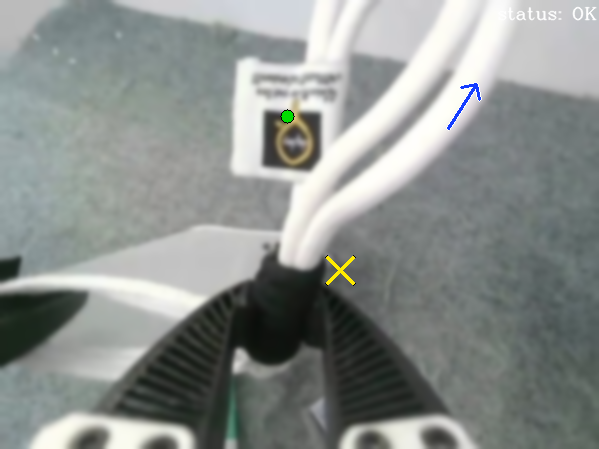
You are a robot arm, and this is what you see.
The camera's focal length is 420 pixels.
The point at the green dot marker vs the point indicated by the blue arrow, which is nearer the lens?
point indicated by the blue arrow
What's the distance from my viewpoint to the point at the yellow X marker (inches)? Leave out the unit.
14.4
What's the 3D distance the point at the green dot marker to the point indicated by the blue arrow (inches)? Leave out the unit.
1.7
